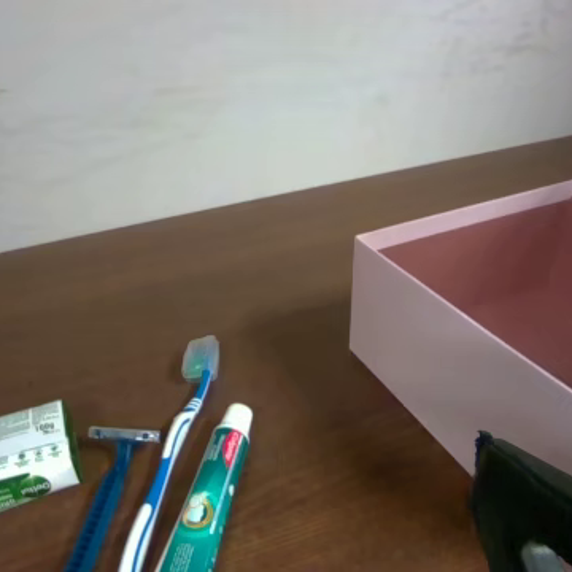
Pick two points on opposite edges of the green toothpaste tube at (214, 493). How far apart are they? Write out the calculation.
Actual span: about 2.1 cm
Endpoints: (193, 484), (231, 500)
Apparent span = sqrt((231 - 193)^2 + (500 - 484)^2) = 41 px
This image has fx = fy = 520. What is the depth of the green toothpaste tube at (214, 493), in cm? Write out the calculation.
Distance = focal length * actual span / apparent span = 520 * 2.1 / 41 = 26.6 cm
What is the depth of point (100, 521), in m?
0.27
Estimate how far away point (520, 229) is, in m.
0.38
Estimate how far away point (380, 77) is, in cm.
62.6
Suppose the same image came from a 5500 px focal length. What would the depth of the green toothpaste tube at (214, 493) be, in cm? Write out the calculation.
Distance = focal length * actual span / apparent span = 5500 * 2.1 / 41 = 281.7 cm
